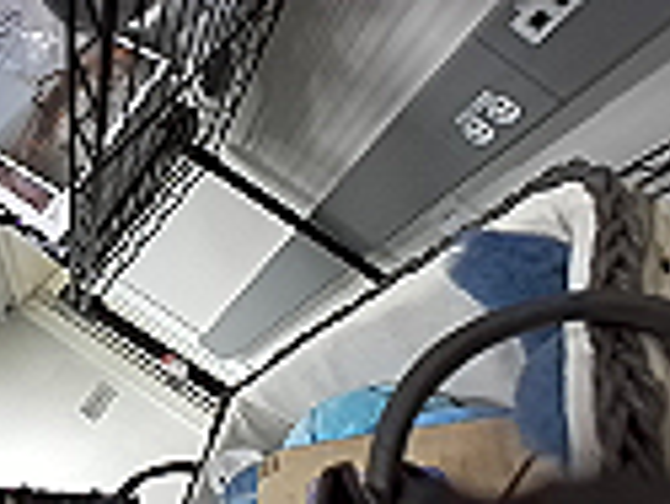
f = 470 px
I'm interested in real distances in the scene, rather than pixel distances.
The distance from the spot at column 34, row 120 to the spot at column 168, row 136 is six inches.
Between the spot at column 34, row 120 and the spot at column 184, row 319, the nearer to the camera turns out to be the spot at column 34, row 120.
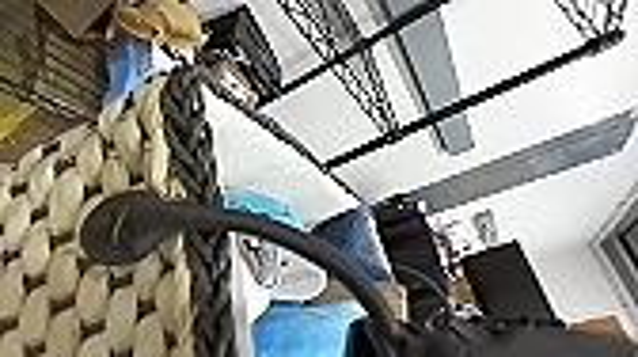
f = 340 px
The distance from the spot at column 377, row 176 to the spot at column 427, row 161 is ten inches.
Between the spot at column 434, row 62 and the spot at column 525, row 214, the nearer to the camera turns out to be the spot at column 434, row 62.
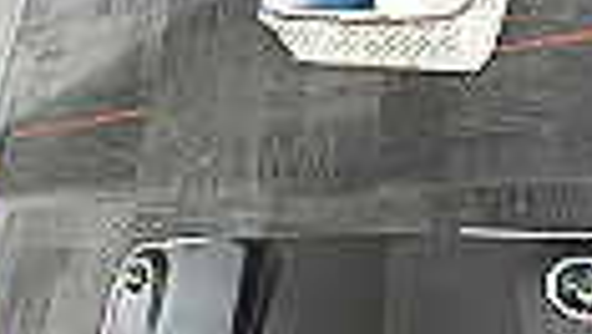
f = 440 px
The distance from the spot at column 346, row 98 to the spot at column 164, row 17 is twenty-six inches.
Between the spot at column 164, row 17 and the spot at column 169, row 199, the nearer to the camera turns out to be the spot at column 169, row 199.
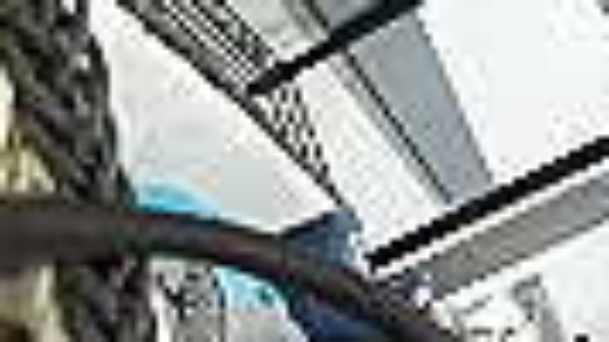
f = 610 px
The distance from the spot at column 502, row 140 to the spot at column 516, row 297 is fifty-seven inches.
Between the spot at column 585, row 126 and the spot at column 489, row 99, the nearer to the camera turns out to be the spot at column 489, row 99.
